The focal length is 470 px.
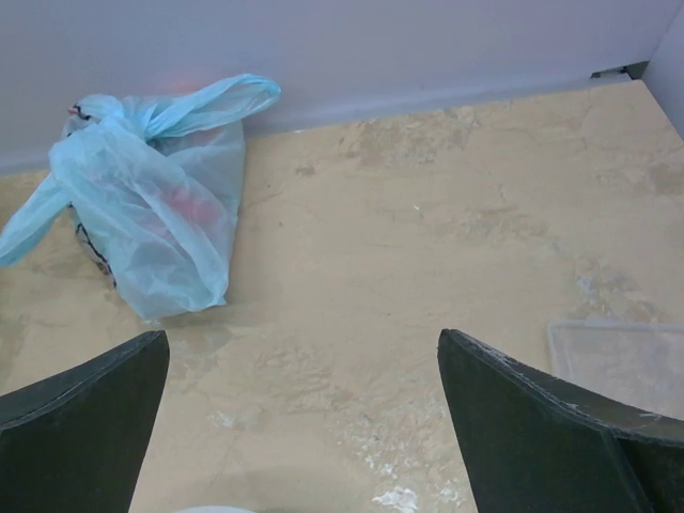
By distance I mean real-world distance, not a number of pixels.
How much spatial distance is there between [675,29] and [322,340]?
1.737 feet

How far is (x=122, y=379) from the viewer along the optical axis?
105 mm

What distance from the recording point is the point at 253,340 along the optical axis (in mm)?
434

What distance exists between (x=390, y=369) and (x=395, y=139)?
27.8 centimetres

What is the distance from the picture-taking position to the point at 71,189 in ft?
1.235

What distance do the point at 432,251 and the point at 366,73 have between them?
24.4 centimetres

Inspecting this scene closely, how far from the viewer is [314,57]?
0.540 m

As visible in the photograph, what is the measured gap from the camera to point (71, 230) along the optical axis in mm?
527

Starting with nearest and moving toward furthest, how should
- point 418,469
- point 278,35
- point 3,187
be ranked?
point 418,469
point 278,35
point 3,187

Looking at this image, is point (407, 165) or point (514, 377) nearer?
point (514, 377)

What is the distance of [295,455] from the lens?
378mm

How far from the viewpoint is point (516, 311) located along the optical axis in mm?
429

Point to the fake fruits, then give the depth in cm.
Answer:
(189, 210), 41.1 cm

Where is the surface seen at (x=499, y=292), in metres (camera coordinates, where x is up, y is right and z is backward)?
(-0.033, 0.145, -0.441)

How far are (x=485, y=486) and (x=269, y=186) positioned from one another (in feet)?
1.511

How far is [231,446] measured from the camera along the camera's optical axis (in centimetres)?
38.5

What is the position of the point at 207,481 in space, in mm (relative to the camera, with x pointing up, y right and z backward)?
(-186, -111, -372)
